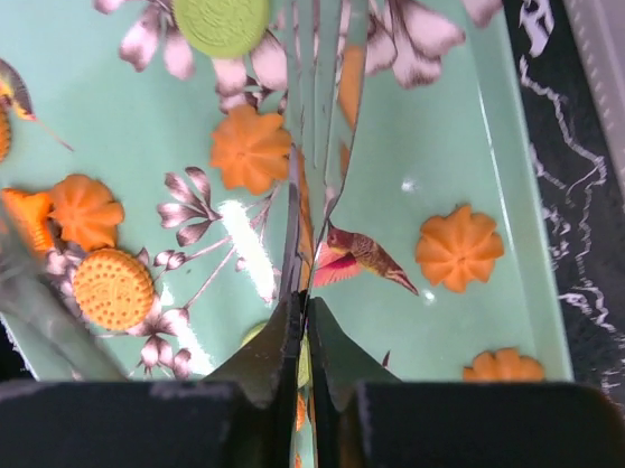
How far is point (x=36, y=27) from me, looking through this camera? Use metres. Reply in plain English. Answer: The depth is 0.222 m.
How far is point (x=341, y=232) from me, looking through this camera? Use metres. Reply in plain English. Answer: The depth is 0.230 m.
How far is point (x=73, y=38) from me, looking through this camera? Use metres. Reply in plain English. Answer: The depth is 0.221 m.
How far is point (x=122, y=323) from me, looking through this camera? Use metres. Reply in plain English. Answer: The depth is 0.253 m.
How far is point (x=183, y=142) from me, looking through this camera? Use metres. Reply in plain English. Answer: The depth is 0.227 m.
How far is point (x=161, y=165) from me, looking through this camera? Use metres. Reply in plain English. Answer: The depth is 0.233 m.
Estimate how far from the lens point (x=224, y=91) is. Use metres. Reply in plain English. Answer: Close to 0.217 m.
